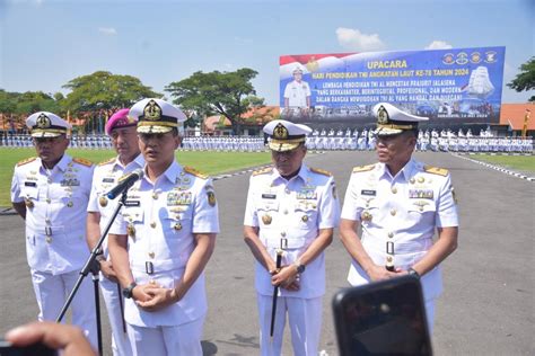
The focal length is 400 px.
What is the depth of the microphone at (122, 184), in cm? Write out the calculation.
Edges: (108, 198), (141, 168)
Physical size parallel to the image plane ≈ 26.5 cm
Size in pixels = √((141 - 108)² + (198 - 168)²) = 45 px
Distance from the camera = focal length × physical size / size in pixels = 400 × 26.5 / 45 = 235.6 cm
